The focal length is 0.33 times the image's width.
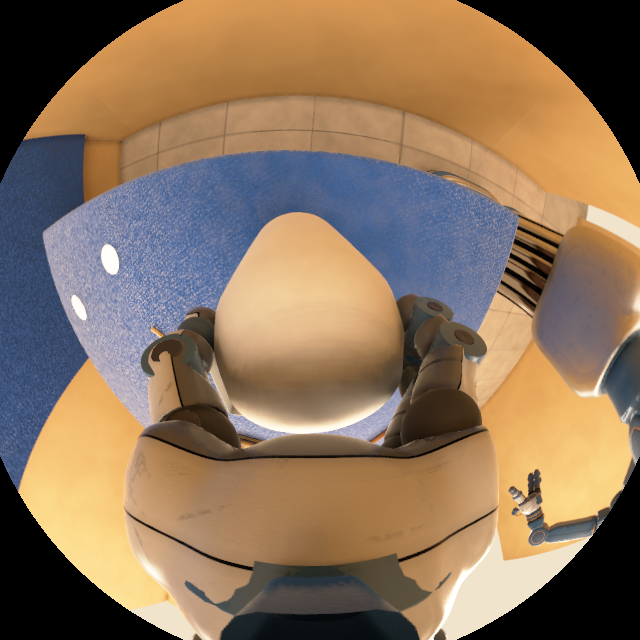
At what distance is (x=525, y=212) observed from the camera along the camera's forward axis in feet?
2.570

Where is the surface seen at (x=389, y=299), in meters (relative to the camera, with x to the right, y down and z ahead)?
(0.031, -0.009, 0.089)

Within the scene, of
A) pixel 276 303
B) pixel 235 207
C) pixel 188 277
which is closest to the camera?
pixel 276 303

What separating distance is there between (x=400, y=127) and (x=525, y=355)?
2458mm

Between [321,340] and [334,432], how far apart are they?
669 millimetres

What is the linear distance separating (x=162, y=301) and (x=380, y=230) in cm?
42.6

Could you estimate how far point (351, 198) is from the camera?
0.260 metres

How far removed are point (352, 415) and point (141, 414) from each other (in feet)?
3.565

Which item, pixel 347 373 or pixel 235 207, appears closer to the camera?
pixel 347 373

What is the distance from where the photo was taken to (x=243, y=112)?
58.4cm

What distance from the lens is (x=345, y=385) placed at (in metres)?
0.077

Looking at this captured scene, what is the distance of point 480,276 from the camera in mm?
323

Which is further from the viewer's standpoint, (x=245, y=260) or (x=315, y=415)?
(x=245, y=260)

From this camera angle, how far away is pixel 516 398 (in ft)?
4.993

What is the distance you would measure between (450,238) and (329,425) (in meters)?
0.344

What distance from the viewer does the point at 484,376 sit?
5.511 ft

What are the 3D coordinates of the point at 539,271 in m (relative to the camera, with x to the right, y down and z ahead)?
(0.582, -0.129, 0.324)

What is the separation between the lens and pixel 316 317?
68mm

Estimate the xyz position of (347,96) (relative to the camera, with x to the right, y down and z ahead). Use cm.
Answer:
(12.2, -99.2, 54.1)

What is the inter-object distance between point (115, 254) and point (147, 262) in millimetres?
101

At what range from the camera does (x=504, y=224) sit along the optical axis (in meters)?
0.259

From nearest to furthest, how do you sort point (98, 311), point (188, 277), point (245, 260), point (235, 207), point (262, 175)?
point (245, 260) < point (262, 175) < point (235, 207) < point (188, 277) < point (98, 311)

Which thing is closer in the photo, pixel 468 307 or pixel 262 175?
pixel 262 175
